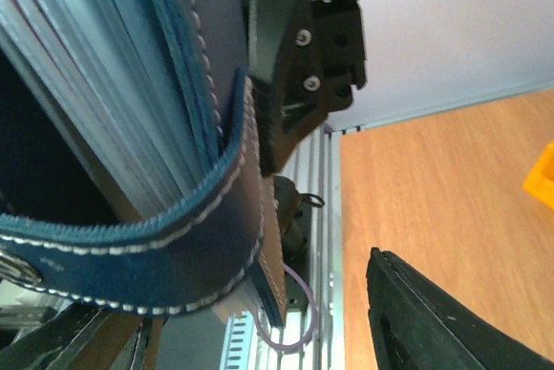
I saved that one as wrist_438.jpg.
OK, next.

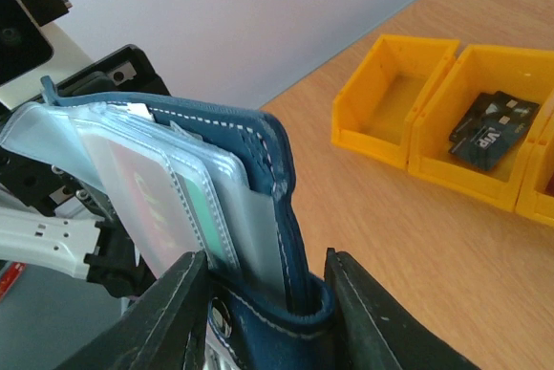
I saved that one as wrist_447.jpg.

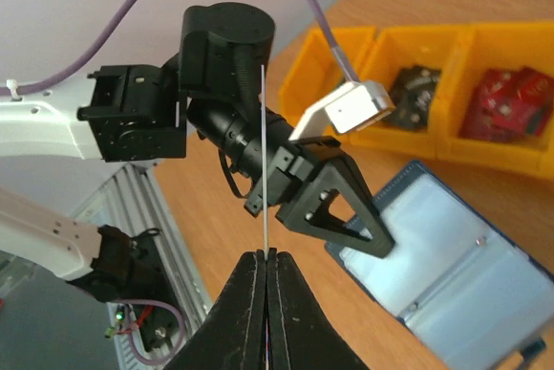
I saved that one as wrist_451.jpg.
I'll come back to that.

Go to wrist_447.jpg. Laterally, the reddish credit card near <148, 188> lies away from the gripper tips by 1.4 inches left.
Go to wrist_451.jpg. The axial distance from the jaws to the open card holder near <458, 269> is 4.8 inches.
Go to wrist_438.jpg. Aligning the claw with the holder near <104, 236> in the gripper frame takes 0.9 inches left and 1.4 inches up.
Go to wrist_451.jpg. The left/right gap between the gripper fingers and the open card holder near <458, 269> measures 5.2 inches right.
